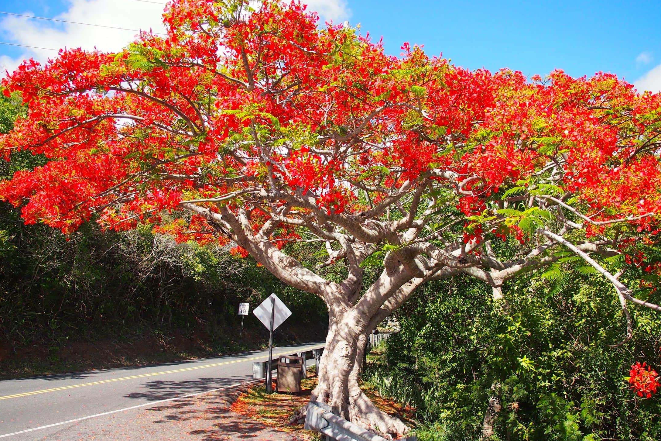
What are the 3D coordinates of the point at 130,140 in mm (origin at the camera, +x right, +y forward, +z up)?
(-3560, 7938, 1430)

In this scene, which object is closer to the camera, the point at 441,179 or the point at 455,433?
the point at 441,179

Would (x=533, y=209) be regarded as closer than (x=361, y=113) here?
Yes

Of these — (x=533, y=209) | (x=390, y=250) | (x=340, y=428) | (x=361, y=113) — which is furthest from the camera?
(x=361, y=113)

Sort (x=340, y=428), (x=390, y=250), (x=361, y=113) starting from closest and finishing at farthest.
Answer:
(x=340, y=428), (x=390, y=250), (x=361, y=113)

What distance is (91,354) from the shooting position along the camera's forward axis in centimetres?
1480

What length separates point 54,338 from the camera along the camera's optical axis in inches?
561

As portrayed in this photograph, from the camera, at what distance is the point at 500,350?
7.49 m

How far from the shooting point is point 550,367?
7110mm

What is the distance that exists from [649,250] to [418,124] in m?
3.54

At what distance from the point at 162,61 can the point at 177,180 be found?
2.73m

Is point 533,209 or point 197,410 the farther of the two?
point 197,410

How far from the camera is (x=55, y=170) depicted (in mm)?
7886

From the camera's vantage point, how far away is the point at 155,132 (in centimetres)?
793

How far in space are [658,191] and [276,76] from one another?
19.6ft

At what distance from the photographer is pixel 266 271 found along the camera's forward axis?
81.0 ft

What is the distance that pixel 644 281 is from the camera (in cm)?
518

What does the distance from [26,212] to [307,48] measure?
553 centimetres

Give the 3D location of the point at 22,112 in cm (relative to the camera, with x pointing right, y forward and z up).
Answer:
(-957, 1392, 336)

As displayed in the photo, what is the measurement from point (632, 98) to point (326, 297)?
6559mm

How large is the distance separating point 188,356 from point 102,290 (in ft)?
14.4

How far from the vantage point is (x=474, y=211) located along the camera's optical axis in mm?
6133

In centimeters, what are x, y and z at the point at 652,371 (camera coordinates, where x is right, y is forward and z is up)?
(303, 403, -142)
